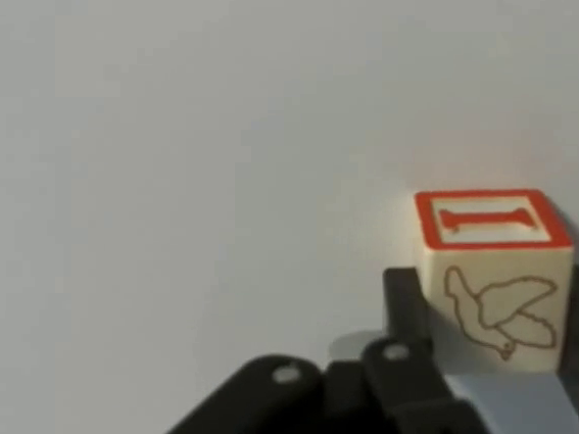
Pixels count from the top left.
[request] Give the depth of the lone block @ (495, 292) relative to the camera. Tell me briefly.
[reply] The depth is 5.7 inches.
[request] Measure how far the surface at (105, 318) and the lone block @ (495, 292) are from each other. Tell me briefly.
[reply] Approximately 3.7 inches.
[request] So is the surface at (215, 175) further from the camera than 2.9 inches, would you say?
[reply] yes
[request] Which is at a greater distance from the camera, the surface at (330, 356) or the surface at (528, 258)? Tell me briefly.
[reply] The farther one is the surface at (330, 356).
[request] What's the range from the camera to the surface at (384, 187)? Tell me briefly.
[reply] 6.6 inches from the camera.
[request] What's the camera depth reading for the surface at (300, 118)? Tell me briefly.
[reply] Somewhere near 6.4 inches.
